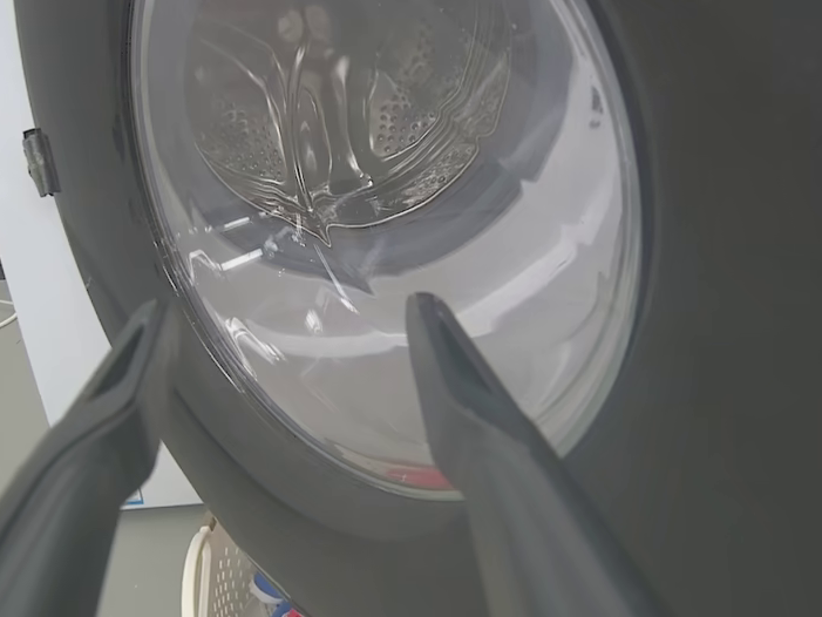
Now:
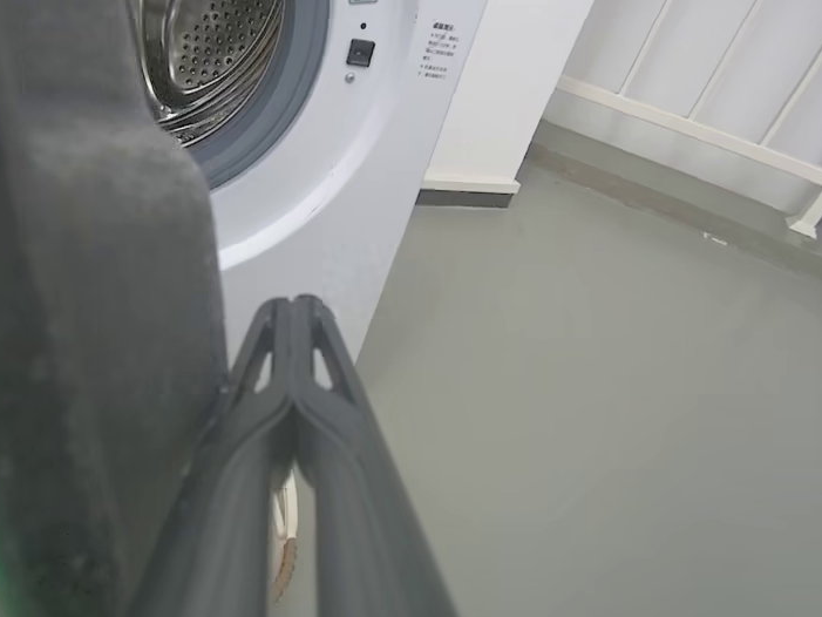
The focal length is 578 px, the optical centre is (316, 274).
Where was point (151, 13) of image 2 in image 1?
[356, 94]
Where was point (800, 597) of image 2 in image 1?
out of view
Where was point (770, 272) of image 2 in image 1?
out of view
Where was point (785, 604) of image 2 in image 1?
out of view
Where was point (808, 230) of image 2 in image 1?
out of view
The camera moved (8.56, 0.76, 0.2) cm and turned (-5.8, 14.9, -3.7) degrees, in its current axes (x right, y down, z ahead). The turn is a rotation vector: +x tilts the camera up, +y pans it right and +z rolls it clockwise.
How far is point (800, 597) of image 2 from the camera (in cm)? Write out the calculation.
In image 1: out of view, so can't triangulate
Depth by eye: about 69.7 cm
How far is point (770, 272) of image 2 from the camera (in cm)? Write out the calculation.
In image 1: out of view, so can't triangulate
Depth by eye: about 146.1 cm
